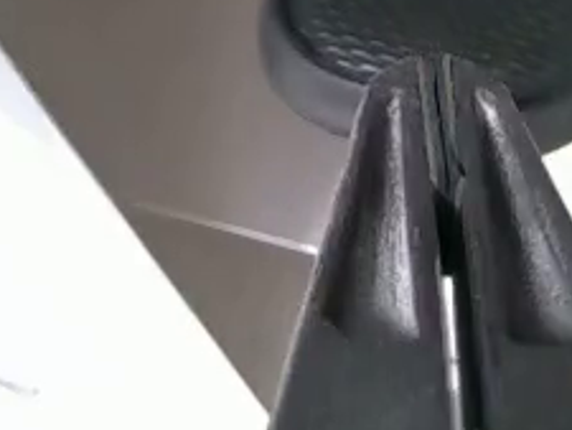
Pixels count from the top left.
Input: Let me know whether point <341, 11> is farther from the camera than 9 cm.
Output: yep
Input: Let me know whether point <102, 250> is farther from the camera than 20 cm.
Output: yep
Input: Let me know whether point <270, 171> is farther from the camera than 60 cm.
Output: nope
